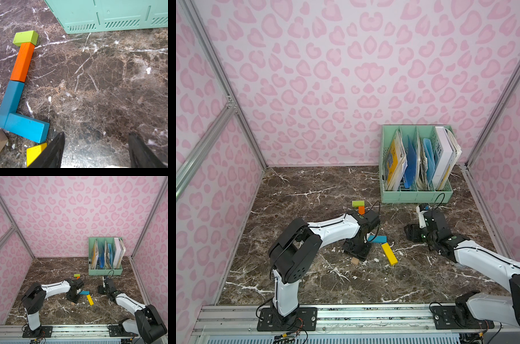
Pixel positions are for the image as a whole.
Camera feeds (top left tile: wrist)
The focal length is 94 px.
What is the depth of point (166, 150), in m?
0.126
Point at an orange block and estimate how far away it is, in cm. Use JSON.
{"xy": [22, 61], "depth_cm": 21.3}
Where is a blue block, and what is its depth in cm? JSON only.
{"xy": [11, 98], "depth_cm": 19.5}
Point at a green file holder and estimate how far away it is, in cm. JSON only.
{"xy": [136, 14], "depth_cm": 15.1}
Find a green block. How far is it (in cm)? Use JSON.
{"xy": [25, 38], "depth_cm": 23.0}
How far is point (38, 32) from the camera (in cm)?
24.6
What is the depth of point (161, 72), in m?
0.150
